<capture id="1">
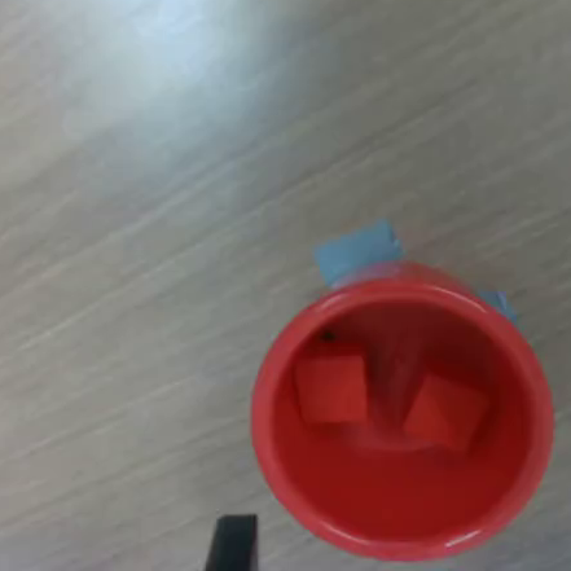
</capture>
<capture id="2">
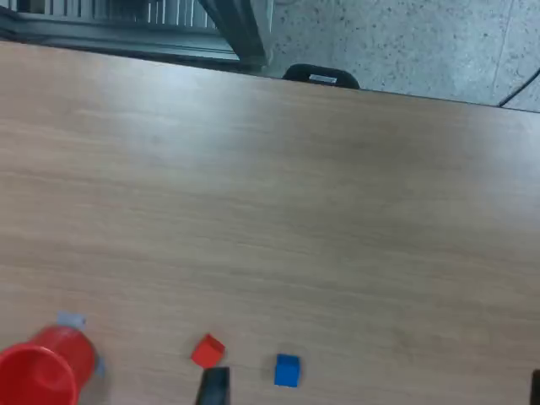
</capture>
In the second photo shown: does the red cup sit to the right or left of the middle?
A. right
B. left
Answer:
B.
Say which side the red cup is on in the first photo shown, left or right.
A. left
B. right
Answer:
B.
